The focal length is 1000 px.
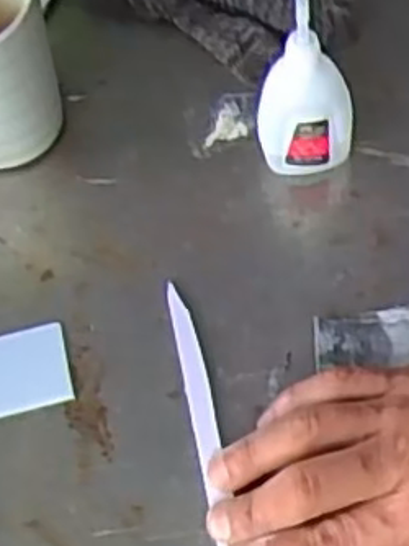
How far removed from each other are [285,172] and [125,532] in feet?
0.624

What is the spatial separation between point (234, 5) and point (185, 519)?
0.278m

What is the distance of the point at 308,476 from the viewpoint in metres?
0.365

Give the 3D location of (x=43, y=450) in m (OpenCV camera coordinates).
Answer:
(-0.069, 0.076, 0.433)

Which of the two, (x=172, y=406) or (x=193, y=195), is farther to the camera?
(x=193, y=195)

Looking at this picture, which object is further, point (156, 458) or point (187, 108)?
point (187, 108)

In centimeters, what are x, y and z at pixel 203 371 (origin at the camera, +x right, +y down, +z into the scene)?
(0.0, 4.4, 44.3)

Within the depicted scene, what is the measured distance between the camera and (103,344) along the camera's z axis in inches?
17.98

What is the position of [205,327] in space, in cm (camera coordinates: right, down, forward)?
(0.0, 2.5, 45.4)

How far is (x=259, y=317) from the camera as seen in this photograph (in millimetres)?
454

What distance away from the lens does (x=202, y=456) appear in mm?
417

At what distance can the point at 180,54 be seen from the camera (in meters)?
0.544

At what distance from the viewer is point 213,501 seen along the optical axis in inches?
15.94

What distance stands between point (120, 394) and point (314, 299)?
0.098m

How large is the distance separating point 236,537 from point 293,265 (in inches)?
5.27

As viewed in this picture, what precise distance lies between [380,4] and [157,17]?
0.409 ft

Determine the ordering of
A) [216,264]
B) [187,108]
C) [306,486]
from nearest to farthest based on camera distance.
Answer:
[306,486] < [216,264] < [187,108]

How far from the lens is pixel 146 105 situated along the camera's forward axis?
531mm

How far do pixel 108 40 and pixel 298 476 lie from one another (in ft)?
0.970

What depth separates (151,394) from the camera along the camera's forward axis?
0.440 meters

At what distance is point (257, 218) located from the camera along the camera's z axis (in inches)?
19.10

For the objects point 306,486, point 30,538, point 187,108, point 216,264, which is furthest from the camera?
point 187,108
